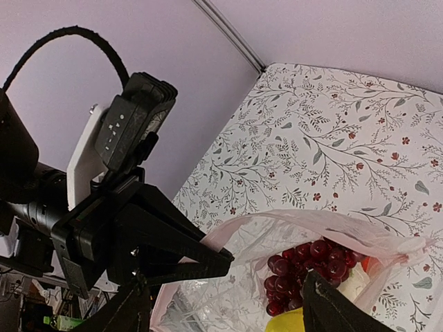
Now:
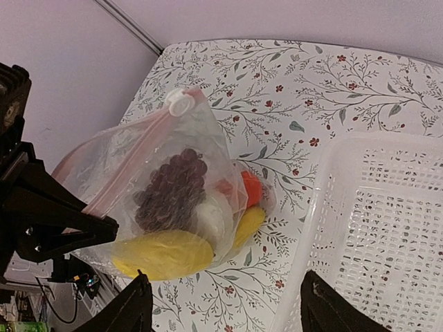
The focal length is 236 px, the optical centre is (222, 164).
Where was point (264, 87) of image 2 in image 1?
[389, 136]
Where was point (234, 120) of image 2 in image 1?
[358, 167]
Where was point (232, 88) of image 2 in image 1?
[355, 129]
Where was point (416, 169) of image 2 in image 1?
out of view
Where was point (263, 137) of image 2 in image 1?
[388, 192]
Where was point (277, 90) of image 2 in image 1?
[404, 142]
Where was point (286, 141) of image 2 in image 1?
[410, 201]
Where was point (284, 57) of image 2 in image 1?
[409, 105]
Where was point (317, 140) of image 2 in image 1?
[440, 205]
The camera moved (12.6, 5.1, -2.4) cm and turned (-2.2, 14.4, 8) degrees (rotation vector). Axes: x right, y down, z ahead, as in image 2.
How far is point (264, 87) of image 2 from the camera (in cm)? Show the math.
In image 1: (389, 136)
Lens distortion: too large to triangulate
Depth by eye ~ 47.0 cm
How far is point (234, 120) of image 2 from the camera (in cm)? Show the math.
In image 1: (358, 167)
Lens distortion: too large to triangulate
Depth by eye ~ 47.9 cm
